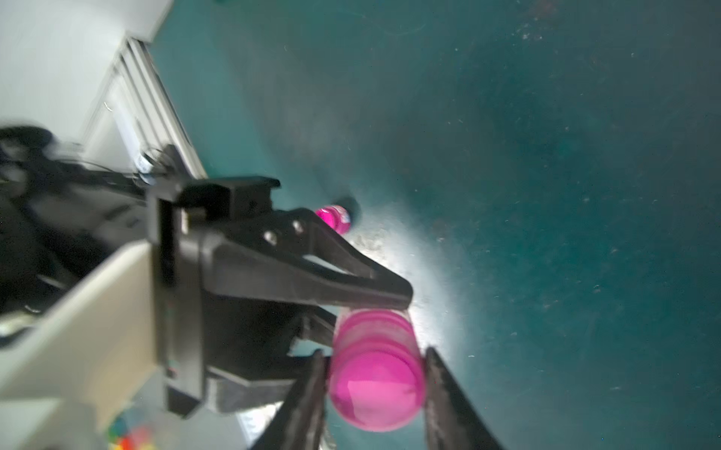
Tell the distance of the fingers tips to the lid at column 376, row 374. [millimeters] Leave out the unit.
11
